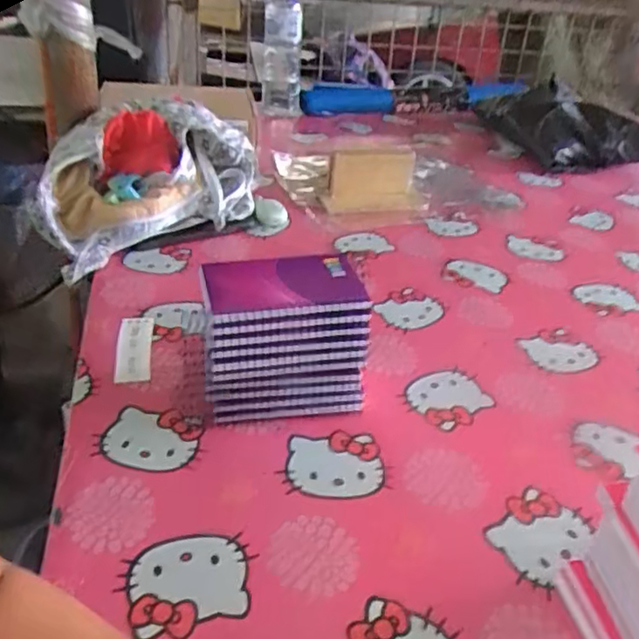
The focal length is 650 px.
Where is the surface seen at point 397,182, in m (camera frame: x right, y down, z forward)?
(0.120, -0.211, 0.991)

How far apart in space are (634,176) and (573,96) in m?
0.252

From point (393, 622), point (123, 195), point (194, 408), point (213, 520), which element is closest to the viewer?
point (393, 622)

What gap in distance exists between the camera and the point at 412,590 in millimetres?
434

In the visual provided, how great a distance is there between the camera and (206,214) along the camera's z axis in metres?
0.855

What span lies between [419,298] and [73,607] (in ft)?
1.695

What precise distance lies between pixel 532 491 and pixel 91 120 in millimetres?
694

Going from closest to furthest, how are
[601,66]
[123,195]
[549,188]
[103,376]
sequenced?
[103,376]
[123,195]
[549,188]
[601,66]

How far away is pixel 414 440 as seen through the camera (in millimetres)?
557

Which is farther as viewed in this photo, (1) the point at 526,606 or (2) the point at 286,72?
(2) the point at 286,72

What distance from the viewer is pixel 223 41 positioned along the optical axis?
164.8 cm

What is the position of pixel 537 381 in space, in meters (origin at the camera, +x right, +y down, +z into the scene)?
(0.220, 0.062, 0.651)

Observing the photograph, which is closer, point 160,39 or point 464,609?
point 464,609

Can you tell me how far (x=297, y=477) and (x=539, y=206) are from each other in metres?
0.710

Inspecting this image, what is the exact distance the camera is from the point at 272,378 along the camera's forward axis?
54.3cm

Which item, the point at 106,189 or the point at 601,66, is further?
the point at 601,66

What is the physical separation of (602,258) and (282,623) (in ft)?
2.277

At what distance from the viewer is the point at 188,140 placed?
86.7cm

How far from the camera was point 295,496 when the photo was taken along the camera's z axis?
0.499m

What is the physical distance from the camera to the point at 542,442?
0.563 metres

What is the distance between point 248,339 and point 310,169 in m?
0.669

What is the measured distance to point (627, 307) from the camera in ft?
2.572

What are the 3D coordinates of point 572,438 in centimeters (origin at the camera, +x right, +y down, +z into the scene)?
(22.3, 10.5, 57.0)
